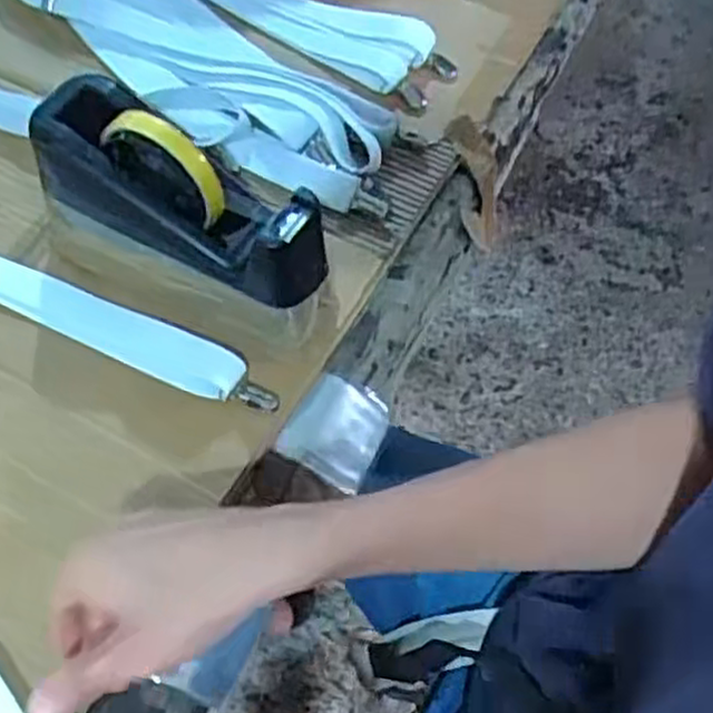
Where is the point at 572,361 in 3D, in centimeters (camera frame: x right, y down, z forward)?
(37.3, 1.0, 147.0)

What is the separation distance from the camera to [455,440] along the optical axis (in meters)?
1.372

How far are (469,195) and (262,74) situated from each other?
0.177 m

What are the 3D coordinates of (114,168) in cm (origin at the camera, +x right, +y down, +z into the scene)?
(-14.5, -11.2, 48.4)

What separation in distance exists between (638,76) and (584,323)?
670mm

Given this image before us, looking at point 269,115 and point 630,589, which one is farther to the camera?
point 269,115

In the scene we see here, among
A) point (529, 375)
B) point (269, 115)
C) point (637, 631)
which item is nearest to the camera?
point (637, 631)

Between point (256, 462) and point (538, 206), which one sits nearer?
point (256, 462)

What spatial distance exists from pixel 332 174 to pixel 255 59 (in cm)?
11.9

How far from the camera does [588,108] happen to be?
5.762ft

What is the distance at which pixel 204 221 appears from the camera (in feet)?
1.600

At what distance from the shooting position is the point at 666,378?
1.470m

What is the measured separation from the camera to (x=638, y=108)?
5.952 ft

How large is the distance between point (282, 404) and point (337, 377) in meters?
0.044

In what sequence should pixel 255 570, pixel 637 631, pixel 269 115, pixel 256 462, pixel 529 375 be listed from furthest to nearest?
pixel 529 375
pixel 269 115
pixel 256 462
pixel 637 631
pixel 255 570

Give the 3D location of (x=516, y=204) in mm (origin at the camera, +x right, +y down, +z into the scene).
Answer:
(304, -291, 1622)

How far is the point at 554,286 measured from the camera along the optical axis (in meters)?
1.549

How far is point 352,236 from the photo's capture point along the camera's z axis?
0.588 m

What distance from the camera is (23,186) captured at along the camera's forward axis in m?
0.573

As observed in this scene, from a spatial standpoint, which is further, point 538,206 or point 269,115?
point 538,206

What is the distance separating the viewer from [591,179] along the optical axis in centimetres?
168.2

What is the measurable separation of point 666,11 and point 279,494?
183.0 cm

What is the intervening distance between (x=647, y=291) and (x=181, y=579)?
4.576 feet
